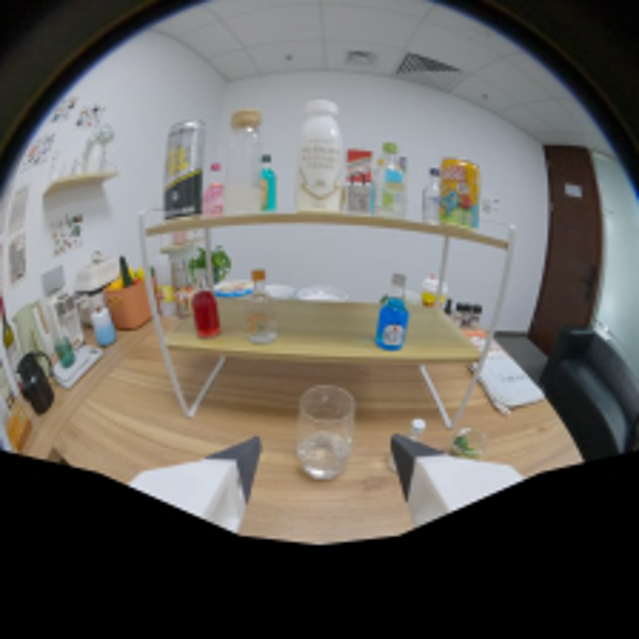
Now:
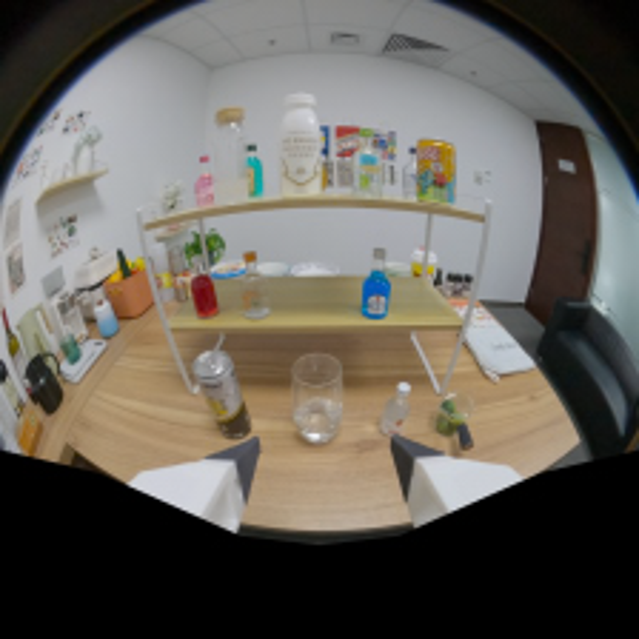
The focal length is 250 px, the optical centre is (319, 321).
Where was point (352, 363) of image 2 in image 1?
[359, 395]
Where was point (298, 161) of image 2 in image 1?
[317, 172]
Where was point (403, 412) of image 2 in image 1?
hidden
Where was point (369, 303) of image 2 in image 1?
[386, 333]
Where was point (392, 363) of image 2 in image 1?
[401, 396]
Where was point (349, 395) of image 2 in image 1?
[356, 429]
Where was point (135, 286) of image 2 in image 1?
[135, 297]
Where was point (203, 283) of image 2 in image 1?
[206, 300]
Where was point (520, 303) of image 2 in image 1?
[523, 333]
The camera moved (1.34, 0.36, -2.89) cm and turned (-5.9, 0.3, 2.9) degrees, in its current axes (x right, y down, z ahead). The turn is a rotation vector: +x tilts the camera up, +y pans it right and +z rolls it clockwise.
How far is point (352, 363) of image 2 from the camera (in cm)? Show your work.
Same point in image 1: (359, 395)
Lens distortion: small
Corrected for the turn = (359, 395) rotated by (5.9, -0.3, -2.9) degrees = (360, 366)
Parallax in x = 360 - 352 = 8 px, too small to triangulate
Depth by eye ≈ 51.6 cm
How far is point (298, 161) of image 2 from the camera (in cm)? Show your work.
Same point in image 1: (317, 172)
Lens distortion: too large to triangulate
Depth by eye ≈ 24.6 cm
